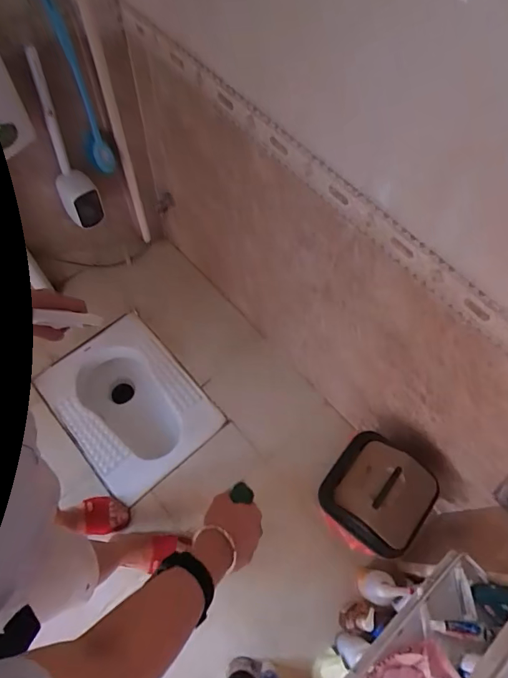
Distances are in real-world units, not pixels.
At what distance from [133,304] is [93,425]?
1.388 feet

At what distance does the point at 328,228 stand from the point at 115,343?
0.892 m

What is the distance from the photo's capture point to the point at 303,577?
3.765 feet

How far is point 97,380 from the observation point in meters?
1.463

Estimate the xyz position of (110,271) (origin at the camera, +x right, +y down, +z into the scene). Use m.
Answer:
(-0.495, -0.234, 1.503)

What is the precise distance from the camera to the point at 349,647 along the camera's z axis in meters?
1.028

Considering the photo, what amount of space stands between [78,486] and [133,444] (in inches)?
9.95

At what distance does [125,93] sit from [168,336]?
0.725m

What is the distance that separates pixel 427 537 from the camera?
1226mm

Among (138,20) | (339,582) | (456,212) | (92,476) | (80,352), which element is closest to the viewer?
(456,212)

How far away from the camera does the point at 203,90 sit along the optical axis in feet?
2.862

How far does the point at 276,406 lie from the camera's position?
4.485ft

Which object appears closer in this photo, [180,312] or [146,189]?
[146,189]

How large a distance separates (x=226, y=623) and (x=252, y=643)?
0.257ft

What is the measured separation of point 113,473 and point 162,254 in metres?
0.725

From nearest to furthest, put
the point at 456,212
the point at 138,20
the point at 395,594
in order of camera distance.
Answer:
1. the point at 456,212
2. the point at 138,20
3. the point at 395,594

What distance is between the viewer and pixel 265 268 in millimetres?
1122

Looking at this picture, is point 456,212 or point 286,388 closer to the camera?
point 456,212

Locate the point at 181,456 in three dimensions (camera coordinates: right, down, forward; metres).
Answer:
(-0.214, 0.347, 1.289)

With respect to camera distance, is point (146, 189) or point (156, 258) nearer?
point (146, 189)

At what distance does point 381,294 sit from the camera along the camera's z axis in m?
0.817

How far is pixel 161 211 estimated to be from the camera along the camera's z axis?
54.54 inches

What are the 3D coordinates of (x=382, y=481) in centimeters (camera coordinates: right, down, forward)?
(28.6, 31.6, 97.0)
